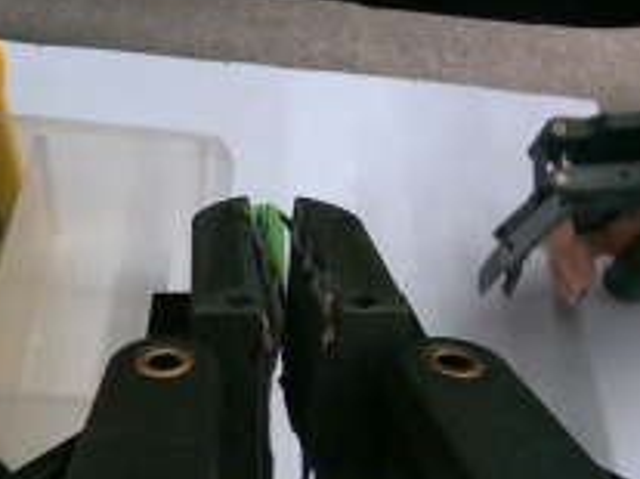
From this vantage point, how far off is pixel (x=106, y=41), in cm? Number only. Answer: 127.8
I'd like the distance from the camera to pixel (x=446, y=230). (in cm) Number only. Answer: 40.2
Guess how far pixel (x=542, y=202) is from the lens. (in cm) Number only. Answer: 26.4
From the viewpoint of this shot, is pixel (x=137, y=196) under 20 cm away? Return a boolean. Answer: False
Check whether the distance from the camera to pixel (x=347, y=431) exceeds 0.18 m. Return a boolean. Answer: False
